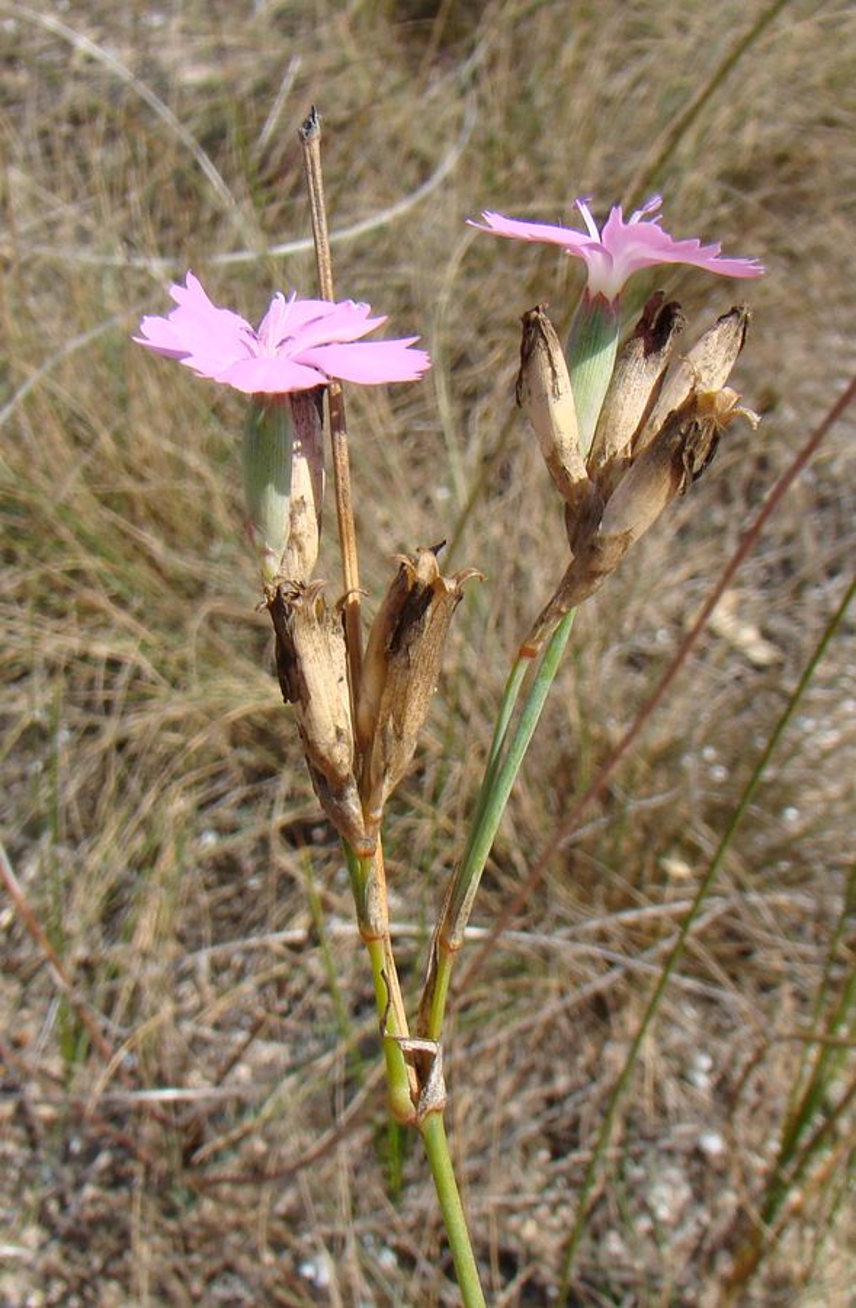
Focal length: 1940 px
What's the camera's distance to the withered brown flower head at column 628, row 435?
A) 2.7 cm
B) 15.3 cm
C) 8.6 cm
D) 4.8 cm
B)
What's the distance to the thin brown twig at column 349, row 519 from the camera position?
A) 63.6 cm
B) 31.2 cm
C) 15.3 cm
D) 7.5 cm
C)
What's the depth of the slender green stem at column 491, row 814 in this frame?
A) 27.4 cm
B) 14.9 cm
B)
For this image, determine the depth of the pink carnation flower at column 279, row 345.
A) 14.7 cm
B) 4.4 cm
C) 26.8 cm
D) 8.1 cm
A)
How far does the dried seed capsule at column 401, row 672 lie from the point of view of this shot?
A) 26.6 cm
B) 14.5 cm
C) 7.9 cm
B)
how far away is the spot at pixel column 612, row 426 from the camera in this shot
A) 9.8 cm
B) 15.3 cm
B)
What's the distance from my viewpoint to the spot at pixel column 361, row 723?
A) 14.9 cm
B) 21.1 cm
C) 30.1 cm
A)
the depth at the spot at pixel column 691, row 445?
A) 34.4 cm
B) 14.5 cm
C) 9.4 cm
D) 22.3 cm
B)
